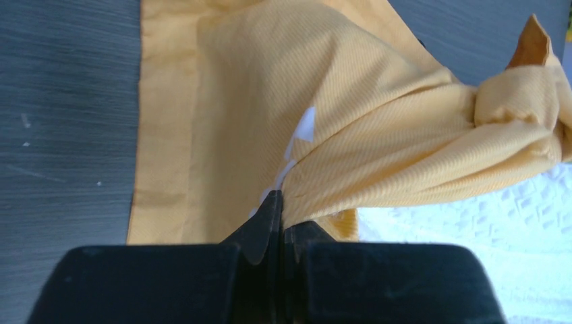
depth at the point at (386, 148): 16.8 centimetres
which nearer the point at (552, 38) vs the point at (100, 178): The point at (100, 178)
real distance the point at (25, 104) to the point at (339, 146): 23.0 centimetres
the point at (386, 148) to the point at (220, 114) straight line: 15.0 centimetres
greater camera distance (the point at (339, 146), the point at (220, 114)): The point at (220, 114)
